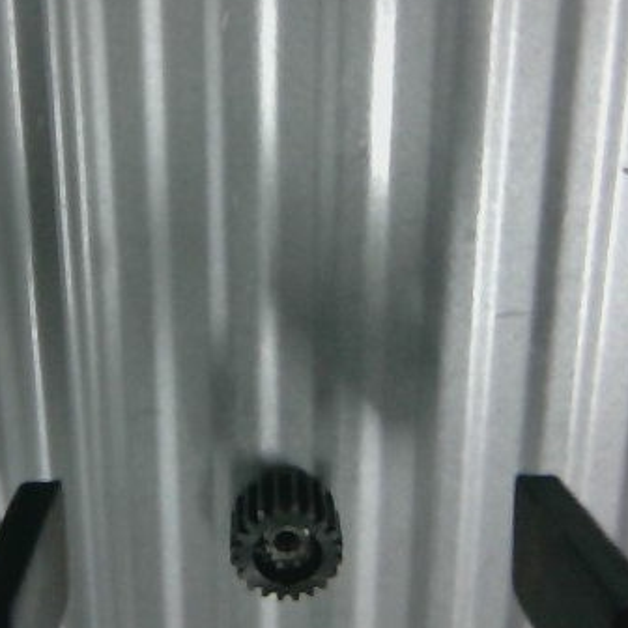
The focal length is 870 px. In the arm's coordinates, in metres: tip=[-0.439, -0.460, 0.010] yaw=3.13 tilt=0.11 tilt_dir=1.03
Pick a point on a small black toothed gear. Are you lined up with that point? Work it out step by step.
Small black toothed gear: pixel (285, 528)
Going straight down, the gripper lands at: (284, 504)
Gap right in the picture ≈ 0.000 m
Gap up in the picture ≈ -0.006 m
Picture right, in the arm's axes = (cos(yaw), sin(yaw)) = (cos(3.13), sin(3.13)) = (-1.000, 0.012)
Picture up, in the arm's axes = (-sin(yaw), cos(yaw)) = (-0.012, -1.000)
Move = gap right × picture right + gap up × picture up = 0.000 × (-1.000, 0.012) + (-0.006) × (-0.012, -1.000) = (0.000, 0.006) m
Goal = tip + move = (-0.439, -0.460) + (0.000, 0.006) = (-0.439, -0.454) m
Distance to move = √(0.000² + 0.006²) = 0.006 m
Lined up (within 0.02 m)? 0.006 < 0.02, so yes
